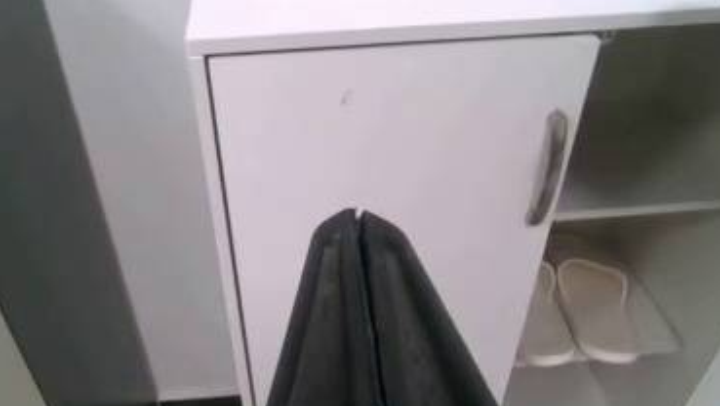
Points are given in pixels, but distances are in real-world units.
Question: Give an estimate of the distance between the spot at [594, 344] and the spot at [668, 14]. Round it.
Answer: Roughly 40 cm

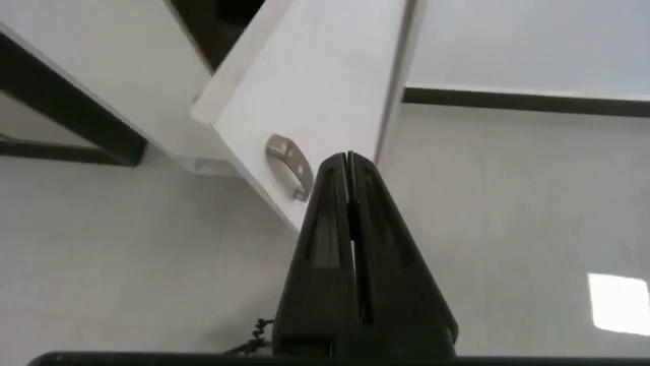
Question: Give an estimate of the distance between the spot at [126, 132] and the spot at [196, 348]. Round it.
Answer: Roughly 65 cm

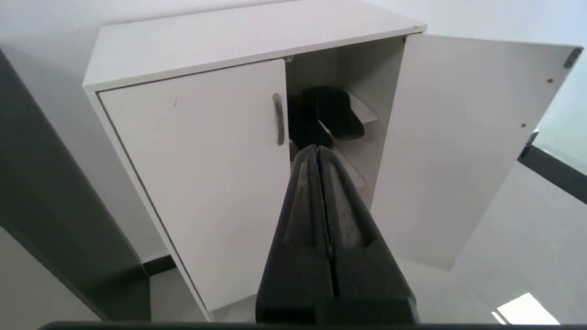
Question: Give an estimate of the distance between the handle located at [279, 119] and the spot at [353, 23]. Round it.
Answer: Roughly 24 cm

